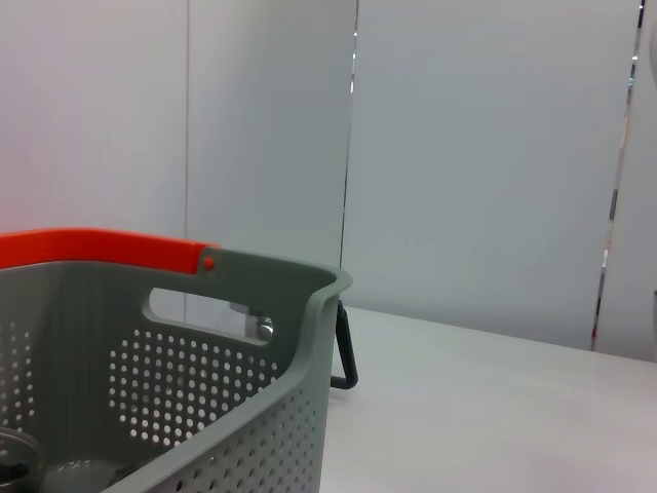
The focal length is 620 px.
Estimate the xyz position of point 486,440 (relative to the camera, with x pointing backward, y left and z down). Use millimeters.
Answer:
(-583, -153, 175)

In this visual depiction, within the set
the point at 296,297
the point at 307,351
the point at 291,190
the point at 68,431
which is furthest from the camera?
the point at 291,190

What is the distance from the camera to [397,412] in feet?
2.06

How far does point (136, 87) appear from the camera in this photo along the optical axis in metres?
0.56

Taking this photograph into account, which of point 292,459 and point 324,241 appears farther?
point 324,241

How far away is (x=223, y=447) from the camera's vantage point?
264 mm

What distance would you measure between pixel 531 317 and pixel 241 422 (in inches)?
29.38

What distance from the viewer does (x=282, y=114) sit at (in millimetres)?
804

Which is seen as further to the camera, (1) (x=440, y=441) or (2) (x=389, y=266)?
(2) (x=389, y=266)

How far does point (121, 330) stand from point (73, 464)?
0.368 ft

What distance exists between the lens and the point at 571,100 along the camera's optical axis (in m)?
0.87

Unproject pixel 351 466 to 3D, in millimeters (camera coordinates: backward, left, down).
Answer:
(-522, -25, 180)

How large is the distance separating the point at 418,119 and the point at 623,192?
0.990 ft

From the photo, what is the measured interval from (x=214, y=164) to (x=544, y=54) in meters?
0.50

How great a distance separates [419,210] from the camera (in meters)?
0.96

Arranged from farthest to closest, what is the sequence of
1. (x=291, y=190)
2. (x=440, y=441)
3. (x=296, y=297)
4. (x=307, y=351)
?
(x=291, y=190), (x=440, y=441), (x=296, y=297), (x=307, y=351)

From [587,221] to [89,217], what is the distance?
66.8 cm

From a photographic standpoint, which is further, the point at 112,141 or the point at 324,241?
the point at 324,241

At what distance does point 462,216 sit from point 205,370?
581 mm

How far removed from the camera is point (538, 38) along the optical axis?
0.87 m

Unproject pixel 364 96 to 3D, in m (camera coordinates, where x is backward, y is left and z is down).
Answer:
(-0.961, -0.067, -0.237)

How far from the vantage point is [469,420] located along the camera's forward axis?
620mm

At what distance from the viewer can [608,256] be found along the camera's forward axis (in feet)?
2.89
